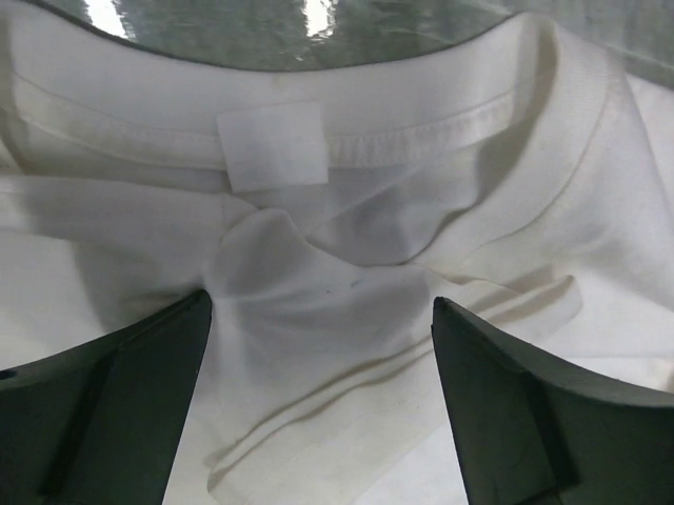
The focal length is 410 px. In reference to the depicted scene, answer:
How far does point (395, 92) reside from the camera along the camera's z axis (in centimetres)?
12.6

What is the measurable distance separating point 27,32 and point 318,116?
0.248ft

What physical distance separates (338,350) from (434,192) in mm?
73

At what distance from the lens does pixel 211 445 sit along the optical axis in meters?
0.18

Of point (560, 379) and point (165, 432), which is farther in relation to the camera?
point (165, 432)

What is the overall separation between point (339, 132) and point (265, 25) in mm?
35

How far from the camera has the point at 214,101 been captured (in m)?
0.12

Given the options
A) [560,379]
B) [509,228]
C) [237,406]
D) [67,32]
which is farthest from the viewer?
[237,406]

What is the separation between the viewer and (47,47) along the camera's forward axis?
0.339 ft

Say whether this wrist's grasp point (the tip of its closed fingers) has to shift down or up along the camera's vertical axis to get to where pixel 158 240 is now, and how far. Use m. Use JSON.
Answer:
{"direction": "up", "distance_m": 0.022}

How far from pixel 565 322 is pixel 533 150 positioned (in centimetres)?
8.6

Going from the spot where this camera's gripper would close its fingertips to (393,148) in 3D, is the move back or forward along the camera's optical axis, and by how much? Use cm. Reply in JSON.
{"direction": "back", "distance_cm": 1.9}

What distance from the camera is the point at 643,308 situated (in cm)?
18.5

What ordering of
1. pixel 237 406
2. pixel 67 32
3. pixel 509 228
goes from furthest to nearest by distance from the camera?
pixel 237 406 > pixel 509 228 > pixel 67 32

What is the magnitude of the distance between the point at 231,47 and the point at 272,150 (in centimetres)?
3.0

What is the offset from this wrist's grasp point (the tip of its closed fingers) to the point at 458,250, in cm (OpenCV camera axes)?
(5.1, -1.9, 0.2)

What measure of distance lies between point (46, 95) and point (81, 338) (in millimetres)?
78

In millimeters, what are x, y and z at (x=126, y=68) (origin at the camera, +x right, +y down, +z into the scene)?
(-56, -50, 109)

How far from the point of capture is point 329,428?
0.19m

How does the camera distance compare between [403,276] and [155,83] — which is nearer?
[155,83]

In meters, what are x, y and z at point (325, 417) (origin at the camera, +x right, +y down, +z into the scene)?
(-0.004, 0.072, 0.182)

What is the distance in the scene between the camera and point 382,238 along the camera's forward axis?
144mm

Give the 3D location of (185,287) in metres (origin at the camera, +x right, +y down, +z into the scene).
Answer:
(-0.050, 0.011, 0.137)

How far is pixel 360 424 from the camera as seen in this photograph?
0.19m

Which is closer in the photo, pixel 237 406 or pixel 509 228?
pixel 509 228

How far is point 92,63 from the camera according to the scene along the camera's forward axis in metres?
0.11

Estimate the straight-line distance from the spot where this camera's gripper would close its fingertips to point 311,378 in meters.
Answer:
0.04
